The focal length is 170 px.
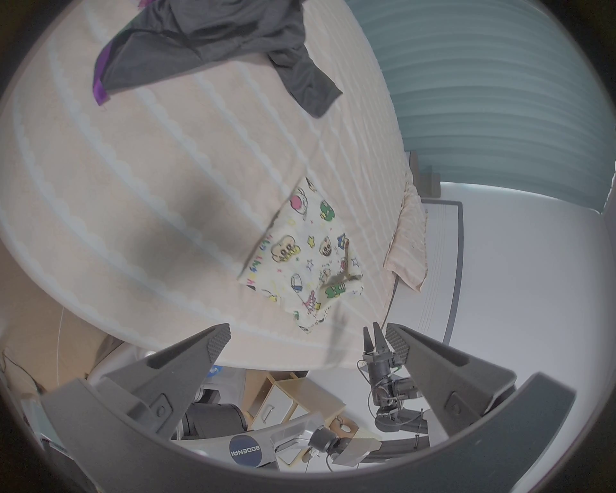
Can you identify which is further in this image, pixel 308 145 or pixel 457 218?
pixel 457 218

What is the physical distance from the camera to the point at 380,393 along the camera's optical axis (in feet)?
1.086

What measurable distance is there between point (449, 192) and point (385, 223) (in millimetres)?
1198

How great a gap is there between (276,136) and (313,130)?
0.107m

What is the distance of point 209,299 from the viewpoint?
206 mm

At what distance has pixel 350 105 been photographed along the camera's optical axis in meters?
0.407

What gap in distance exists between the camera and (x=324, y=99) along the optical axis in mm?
282

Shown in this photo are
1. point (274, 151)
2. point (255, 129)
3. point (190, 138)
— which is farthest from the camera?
point (274, 151)

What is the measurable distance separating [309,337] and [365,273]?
13.24 inches

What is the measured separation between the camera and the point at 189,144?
6.23 inches

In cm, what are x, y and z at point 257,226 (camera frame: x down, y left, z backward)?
(-3.1, 7.8, -25.3)

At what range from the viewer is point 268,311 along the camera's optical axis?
0.289 meters

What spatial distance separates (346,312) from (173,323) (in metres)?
0.511

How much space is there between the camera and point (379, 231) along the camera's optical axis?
0.685 metres

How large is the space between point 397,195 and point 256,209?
918 millimetres

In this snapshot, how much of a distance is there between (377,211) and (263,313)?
1.897ft

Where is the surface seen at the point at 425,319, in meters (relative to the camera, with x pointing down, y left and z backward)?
(0.453, -0.731, -0.846)

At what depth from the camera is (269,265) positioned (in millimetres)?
241

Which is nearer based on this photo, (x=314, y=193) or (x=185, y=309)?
(x=185, y=309)

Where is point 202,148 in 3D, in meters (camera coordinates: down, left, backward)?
(-0.125, 0.134, -0.171)

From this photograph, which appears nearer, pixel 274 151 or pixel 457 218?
pixel 274 151

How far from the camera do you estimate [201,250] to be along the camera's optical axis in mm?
192

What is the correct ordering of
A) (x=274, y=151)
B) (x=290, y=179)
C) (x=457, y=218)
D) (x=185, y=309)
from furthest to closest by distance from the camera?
(x=457, y=218), (x=290, y=179), (x=274, y=151), (x=185, y=309)
